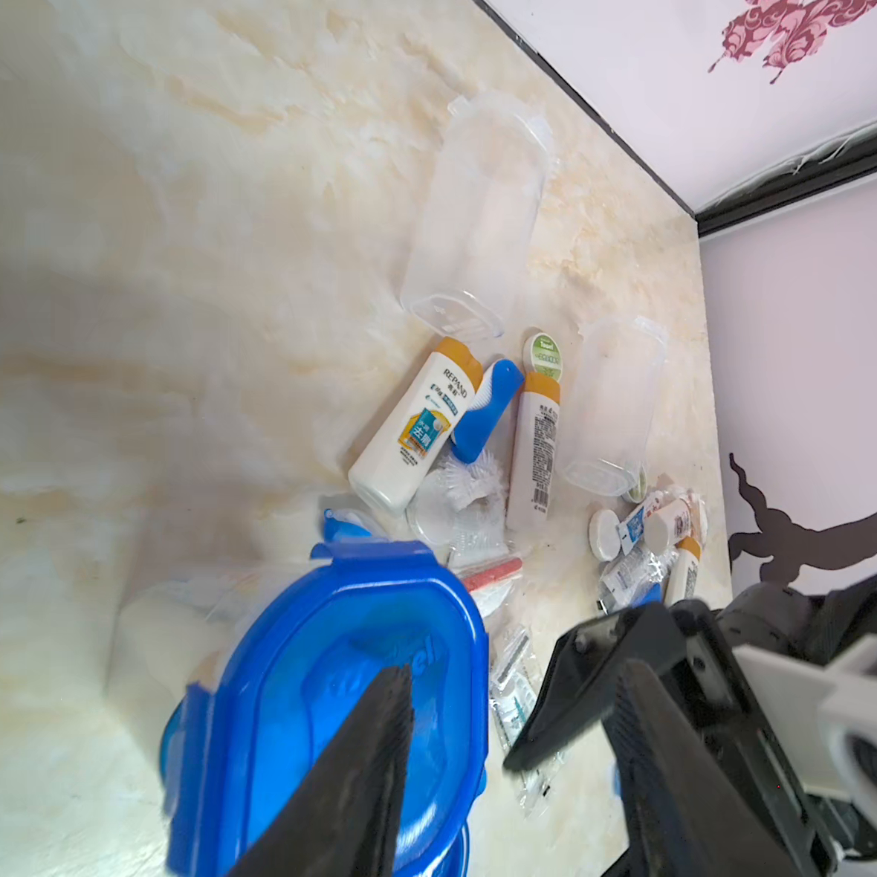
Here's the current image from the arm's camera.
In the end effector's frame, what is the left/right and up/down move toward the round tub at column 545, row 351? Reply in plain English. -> The alignment correction needed for the round tub at column 545, row 351 in the tool frame is 3.3 cm to the right and 6.6 cm down.
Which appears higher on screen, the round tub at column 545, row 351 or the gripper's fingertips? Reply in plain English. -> In the picture, the round tub at column 545, row 351 appears higher than the gripper's fingertips.
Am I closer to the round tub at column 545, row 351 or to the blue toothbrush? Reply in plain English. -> Out of the round tub and the blue toothbrush, the TCP is closer to the blue toothbrush.
